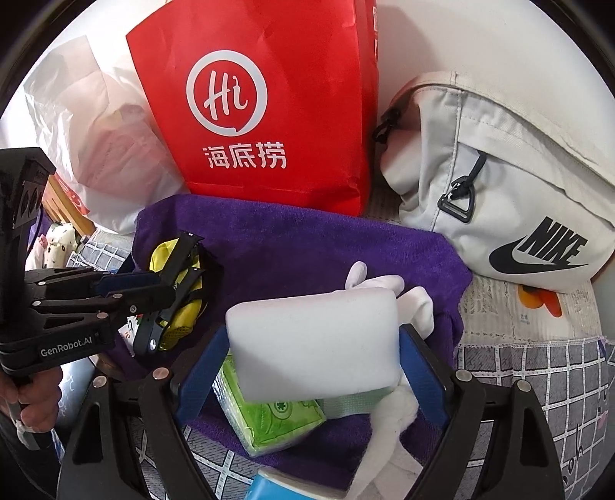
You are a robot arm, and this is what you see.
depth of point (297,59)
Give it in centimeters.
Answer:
12.2 cm.
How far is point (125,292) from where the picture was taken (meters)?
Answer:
0.118 m.
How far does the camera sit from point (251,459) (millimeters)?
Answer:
105 mm.
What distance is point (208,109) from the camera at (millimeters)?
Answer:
168 mm.
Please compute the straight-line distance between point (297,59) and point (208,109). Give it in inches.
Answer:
3.8 in.
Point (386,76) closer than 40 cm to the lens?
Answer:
Yes.
